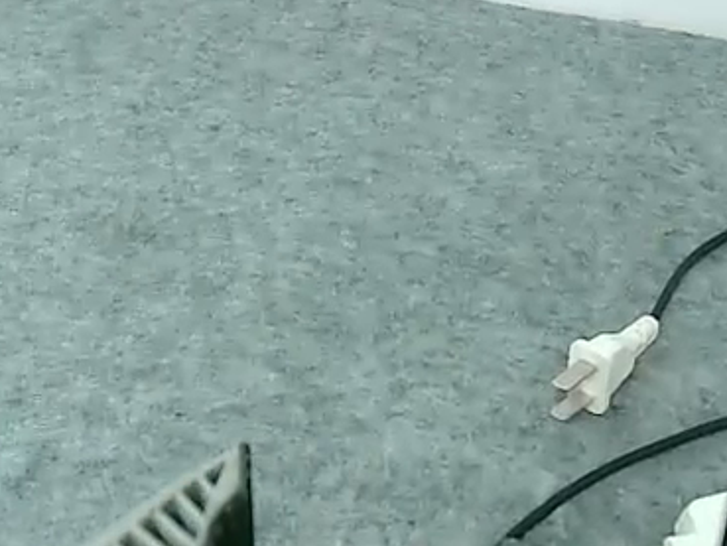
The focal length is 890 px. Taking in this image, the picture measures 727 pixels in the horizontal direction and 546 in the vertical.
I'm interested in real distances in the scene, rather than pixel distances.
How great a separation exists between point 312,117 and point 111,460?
173 mm

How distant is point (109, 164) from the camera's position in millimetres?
353

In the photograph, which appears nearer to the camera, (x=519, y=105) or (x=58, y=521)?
(x=58, y=521)

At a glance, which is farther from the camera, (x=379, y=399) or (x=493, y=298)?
(x=493, y=298)

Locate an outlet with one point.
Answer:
(704, 539)

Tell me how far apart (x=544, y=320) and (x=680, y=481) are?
7.0 cm

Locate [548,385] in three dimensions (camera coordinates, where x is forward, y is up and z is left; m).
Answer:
(0.293, -0.037, -0.061)

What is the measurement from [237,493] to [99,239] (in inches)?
9.26

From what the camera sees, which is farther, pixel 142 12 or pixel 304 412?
pixel 142 12

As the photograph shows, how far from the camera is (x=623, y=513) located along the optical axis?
264 mm

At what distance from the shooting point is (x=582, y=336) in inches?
12.08

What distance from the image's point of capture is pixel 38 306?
30.6 cm

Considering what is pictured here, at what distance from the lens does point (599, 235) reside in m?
0.339

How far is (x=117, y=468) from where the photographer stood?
0.266 meters

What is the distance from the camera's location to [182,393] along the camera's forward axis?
285mm

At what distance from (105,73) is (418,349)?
7.67 inches

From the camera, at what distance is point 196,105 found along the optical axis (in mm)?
379

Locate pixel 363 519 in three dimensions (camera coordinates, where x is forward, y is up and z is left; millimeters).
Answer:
(259, -73, 0)
